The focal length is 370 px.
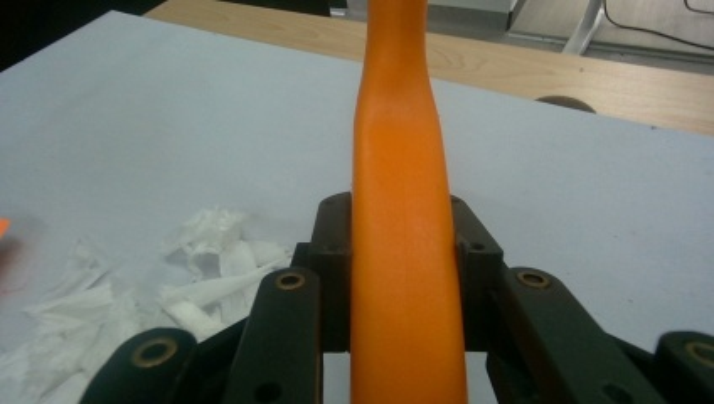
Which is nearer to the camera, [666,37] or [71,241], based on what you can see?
[71,241]

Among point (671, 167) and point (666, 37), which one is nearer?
point (671, 167)

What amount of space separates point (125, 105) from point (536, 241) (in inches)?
13.63

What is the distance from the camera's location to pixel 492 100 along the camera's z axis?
265mm

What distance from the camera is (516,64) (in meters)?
0.316

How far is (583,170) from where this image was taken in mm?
215

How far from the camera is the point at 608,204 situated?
0.198 metres

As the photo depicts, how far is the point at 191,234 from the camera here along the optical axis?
0.634 ft

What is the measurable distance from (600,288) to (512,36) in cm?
156.7

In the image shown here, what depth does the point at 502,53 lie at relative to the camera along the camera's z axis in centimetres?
33.0

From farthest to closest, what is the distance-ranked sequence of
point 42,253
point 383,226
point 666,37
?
point 666,37 → point 42,253 → point 383,226

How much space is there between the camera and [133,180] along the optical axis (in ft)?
0.860

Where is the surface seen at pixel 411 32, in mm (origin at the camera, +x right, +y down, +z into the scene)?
(15, -47, 102)

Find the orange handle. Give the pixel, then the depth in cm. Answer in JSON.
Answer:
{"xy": [404, 236], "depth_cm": 8.0}

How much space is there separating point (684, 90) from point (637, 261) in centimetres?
17.9

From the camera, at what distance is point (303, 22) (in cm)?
41.8

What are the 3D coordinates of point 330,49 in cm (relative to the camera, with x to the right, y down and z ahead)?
(-2.6, -15.4, 37.1)

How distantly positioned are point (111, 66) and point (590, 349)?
1.504 ft
